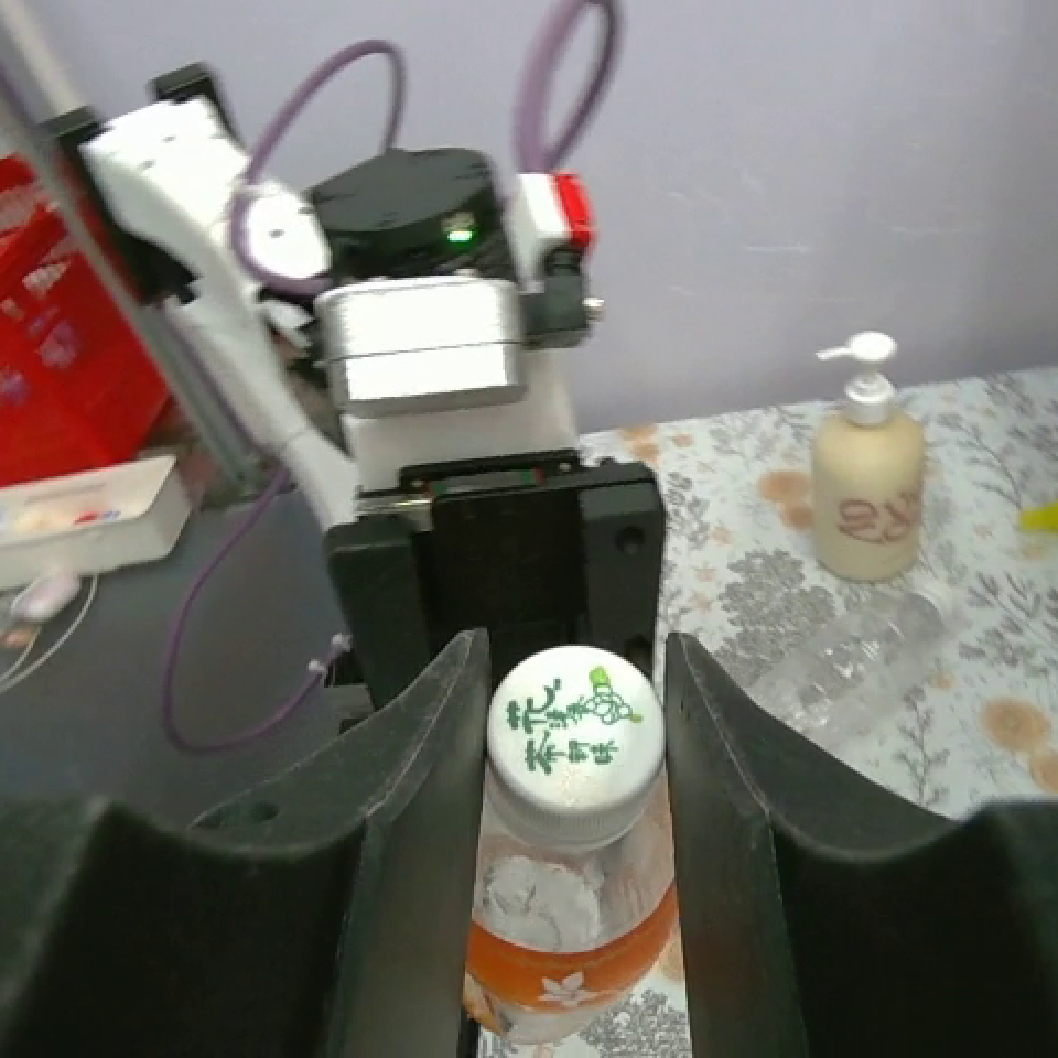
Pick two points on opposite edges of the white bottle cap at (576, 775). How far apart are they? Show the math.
Actual span ≈ 3.2 cm
Endpoints: (576, 646), (576, 849)
Span in pixels = 849 − 646 = 203 px
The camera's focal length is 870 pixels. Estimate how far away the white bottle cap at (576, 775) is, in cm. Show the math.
Depth = focal length × actual span ÷ span in pixels = 870 × 3.2 ÷ 203 = 13.7 cm
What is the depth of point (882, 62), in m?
0.661
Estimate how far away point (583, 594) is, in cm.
23.8
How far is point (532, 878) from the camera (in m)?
0.154
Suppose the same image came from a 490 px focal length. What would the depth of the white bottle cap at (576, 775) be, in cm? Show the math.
Depth = focal length × actual span ÷ span in pixels = 490 × 3.2 ÷ 203 = 7.7 cm
